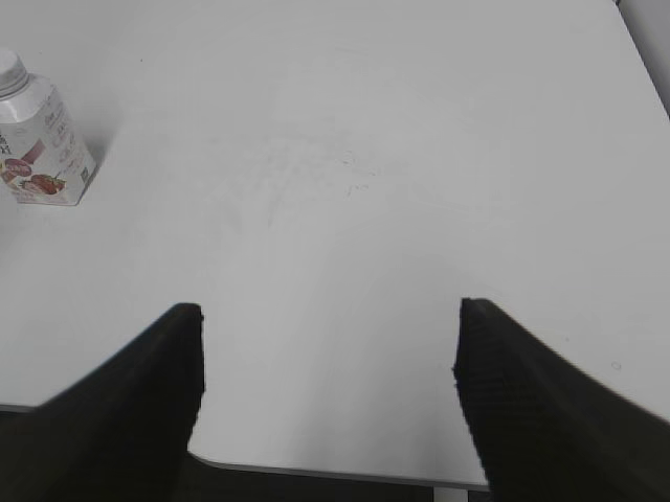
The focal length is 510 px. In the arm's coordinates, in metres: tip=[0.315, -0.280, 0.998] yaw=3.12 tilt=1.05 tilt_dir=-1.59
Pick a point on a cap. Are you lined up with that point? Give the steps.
Cap: pixel (13, 70)
Spot straight below the gripper: (326, 501)
Gap right in the picture: about -0.217 m
Gap up in the picture: about 0.257 m
Picture right, in the arm's axes = (cos(yaw), sin(yaw)) = (cos(3.12), sin(3.12)) = (-1.000, 0.022)
Picture up, in the arm's axes = (-sin(yaw), cos(yaw)) = (-0.022, -1.000)
Move = gap right * picture right + gap up * picture up = -0.217 * (-1.000, 0.022) + 0.257 * (-0.022, -1.000) = (0.211, -0.262) m
Target = tip + move = (0.315, -0.280) + (0.211, -0.262) = (0.526, -0.542) m
Distance to move = sqrt(0.211^2 + (-0.262)^2) = 0.336 m
Lined up (within 0.02 m)? 0.336 >= 0.02, so no
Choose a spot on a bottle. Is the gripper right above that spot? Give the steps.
Bottle: pixel (47, 164)
Spot straight below the gripper: (326, 501)
Gap right in the picture: about -0.217 m
Gap up in the picture: about 0.236 m
Picture right, in the arm's axes = (cos(yaw), sin(yaw)) = (cos(3.12), sin(3.12)) = (-1.000, 0.022)
Picture up, in the arm's axes = (-sin(yaw), cos(yaw)) = (-0.022, -1.000)
Move = gap right * picture right + gap up * picture up = -0.217 * (-1.000, 0.022) + 0.236 * (-0.022, -1.000) = (0.212, -0.241) m
Target = tip + move = (0.315, -0.280) + (0.212, -0.241) = (0.527, -0.521) m
Distance to move = sqrt(0.212^2 + (-0.241)^2) = 0.321 m
Lined up (within 0.02 m)? 0.321 >= 0.02, so no
